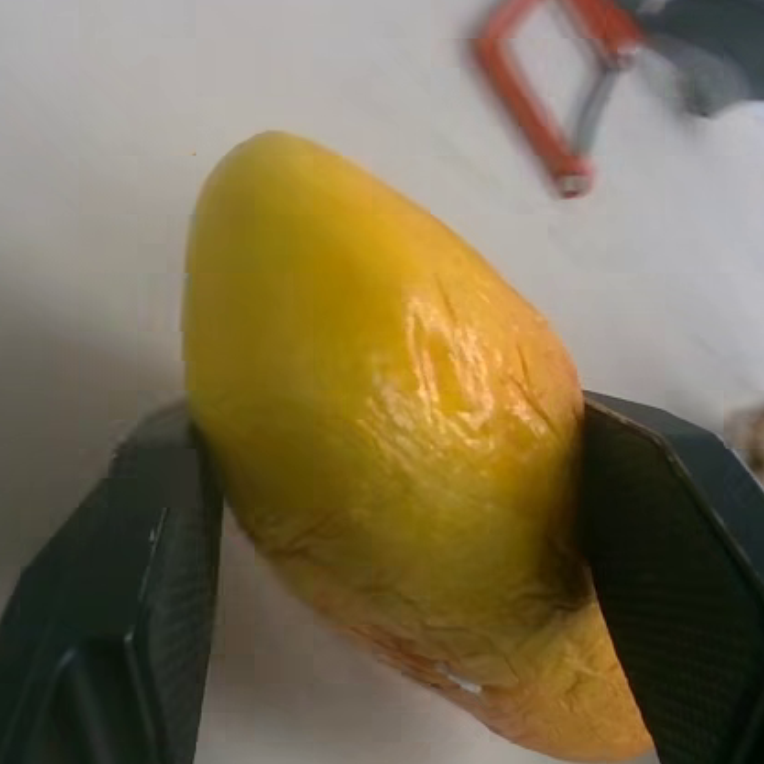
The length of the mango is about 3 inches.
